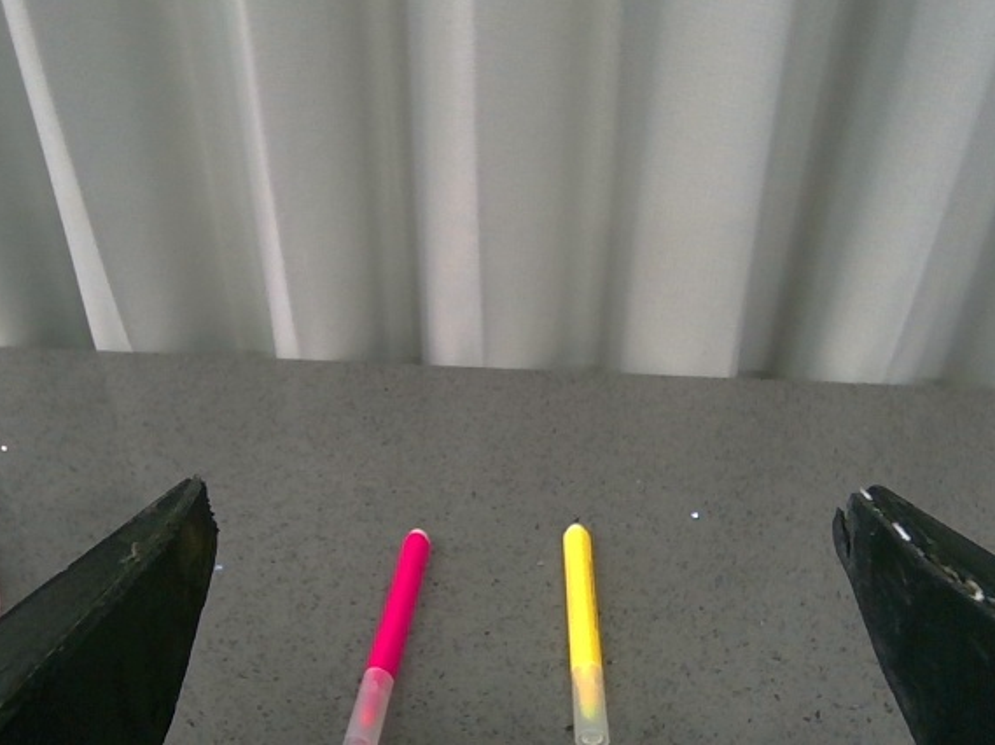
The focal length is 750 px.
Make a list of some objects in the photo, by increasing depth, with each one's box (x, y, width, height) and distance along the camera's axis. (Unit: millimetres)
yellow marker: [563, 525, 47, 220]; 346 mm
pink marker: [343, 528, 87, 217]; 357 mm

